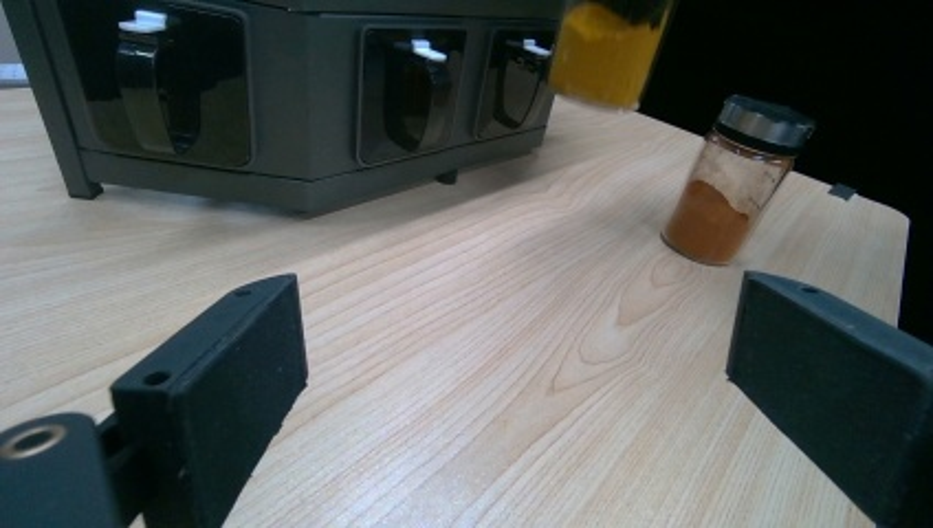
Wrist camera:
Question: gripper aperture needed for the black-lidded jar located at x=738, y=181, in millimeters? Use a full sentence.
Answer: The real width of the black-lidded jar located at x=738, y=181 is roughly 54mm.

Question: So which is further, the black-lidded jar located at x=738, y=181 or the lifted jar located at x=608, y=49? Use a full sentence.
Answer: As for the black-lidded jar located at x=738, y=181 and the lifted jar located at x=608, y=49, the farther away is the black-lidded jar.

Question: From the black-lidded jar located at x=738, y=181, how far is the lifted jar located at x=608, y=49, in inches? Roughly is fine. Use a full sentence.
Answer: A string stretched from the black-lidded jar located at x=738, y=181 to the lifted jar located at x=608, y=49 would measure 5in.

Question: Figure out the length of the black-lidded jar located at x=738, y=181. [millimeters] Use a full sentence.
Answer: In real life, the black-lidded jar located at x=738, y=181 is about 113mm long.

